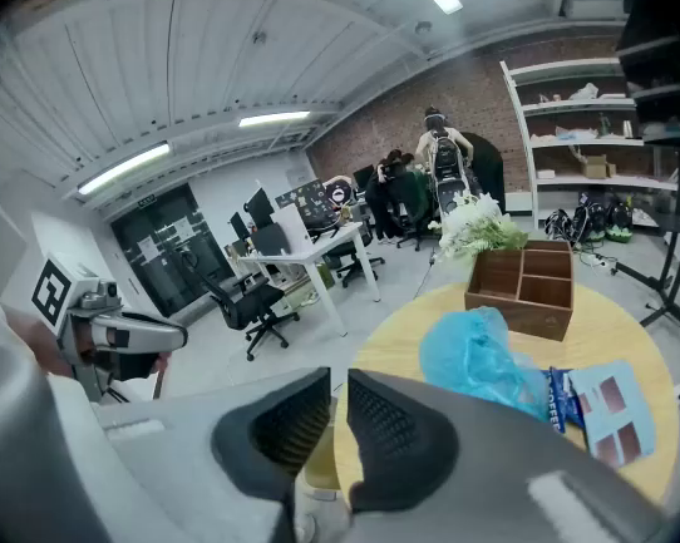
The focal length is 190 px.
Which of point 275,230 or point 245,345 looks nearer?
point 275,230

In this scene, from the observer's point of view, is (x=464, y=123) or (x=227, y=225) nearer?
(x=464, y=123)

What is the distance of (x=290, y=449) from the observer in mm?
67

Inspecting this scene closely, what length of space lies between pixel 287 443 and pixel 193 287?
476.2 centimetres

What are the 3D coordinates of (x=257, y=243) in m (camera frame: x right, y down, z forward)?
(-0.796, -0.271, 1.740)

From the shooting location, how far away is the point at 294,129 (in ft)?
11.63

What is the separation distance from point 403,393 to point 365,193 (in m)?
3.03

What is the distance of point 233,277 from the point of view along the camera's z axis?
4046 mm

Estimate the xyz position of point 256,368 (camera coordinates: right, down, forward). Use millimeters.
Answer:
(-742, 858, 1485)

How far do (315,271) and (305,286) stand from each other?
1039mm

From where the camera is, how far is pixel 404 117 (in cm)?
272.1

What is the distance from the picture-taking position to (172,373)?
178.9 cm

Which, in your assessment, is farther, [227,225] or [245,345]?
[227,225]

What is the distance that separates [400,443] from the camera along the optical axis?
0.06 meters

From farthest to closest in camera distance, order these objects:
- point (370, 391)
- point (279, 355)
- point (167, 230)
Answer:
point (167, 230) → point (279, 355) → point (370, 391)

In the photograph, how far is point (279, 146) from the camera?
13.116 ft

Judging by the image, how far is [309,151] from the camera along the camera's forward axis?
4626 millimetres

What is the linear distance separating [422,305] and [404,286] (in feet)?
4.77

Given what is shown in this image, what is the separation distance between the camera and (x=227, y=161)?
11.024 feet

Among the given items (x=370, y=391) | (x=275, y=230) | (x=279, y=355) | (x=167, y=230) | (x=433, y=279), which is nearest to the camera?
(x=370, y=391)

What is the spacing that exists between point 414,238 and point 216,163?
4151 millimetres

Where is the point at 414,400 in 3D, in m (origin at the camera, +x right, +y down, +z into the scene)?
(0.031, 0.052, 0.065)

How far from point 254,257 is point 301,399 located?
2.20 meters
